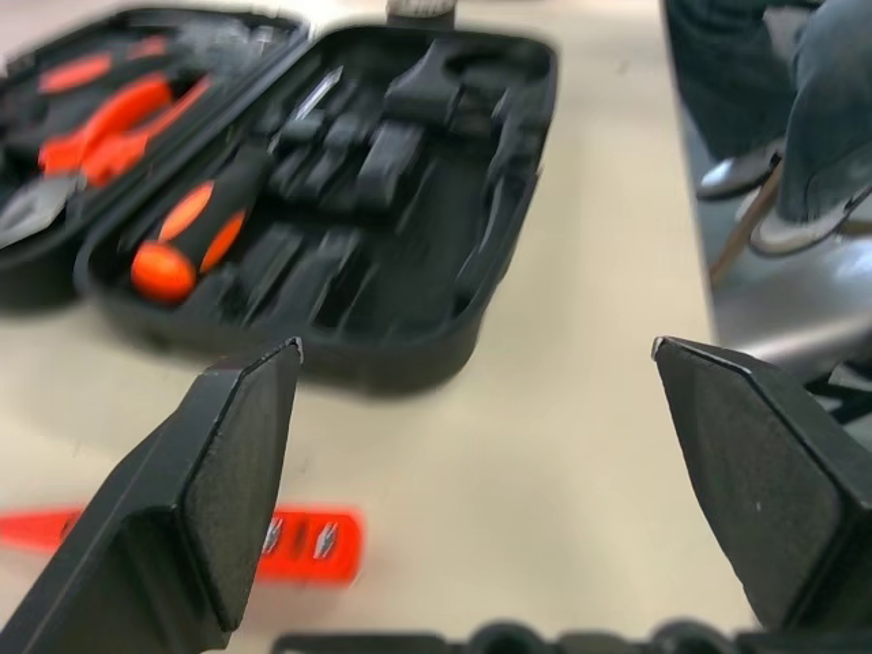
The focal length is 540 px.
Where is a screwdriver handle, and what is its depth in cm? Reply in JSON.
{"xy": [198, 232], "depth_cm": 19.6}
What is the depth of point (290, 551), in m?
0.130
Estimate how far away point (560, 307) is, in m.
0.195
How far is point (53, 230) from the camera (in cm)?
19.7
